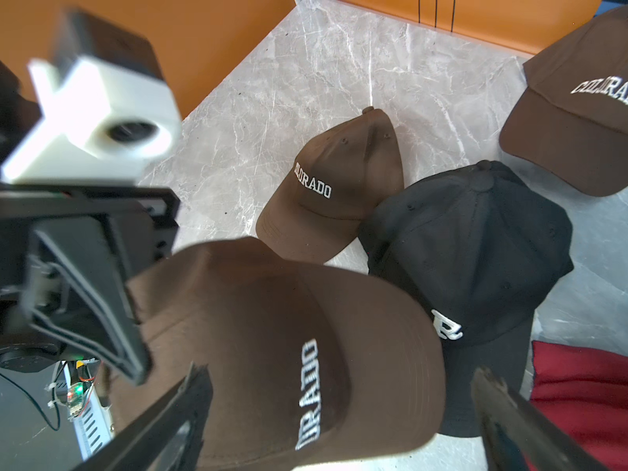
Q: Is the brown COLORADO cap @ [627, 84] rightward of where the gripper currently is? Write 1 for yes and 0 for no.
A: 1
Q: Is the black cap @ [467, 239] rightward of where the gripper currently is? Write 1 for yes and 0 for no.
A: 1
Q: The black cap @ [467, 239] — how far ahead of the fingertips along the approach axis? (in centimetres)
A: 11.8 centimetres in the pointing direction.
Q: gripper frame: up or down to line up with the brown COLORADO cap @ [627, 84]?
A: Move the gripper up.
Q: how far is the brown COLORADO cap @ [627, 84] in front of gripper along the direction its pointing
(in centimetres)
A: 26.2 centimetres or so.
